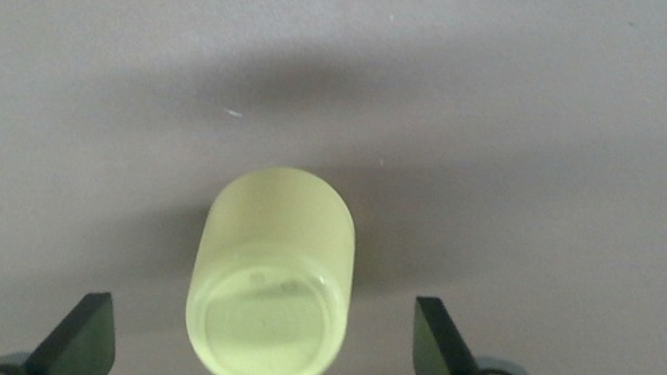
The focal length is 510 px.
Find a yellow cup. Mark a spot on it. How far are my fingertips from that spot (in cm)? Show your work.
Where the fingertips would meet: pixel (269, 308), depth ≈ 16.4 cm
Yellow cup: pixel (271, 281), depth ≈ 17.0 cm
Forward = object depth - fingertip depth = 17.0 - 16.4 = 0.6 cm
Right of the fingertips ≈ 0.0 cm
Down from the fingertips ≈ -0.7 cm
Distance = √(forward² + right² + down²) = √(0.6² + 0.0² + (-0.7)²) = 0.9 cm
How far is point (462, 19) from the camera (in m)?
0.245
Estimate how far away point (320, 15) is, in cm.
24.6
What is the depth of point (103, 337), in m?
0.143
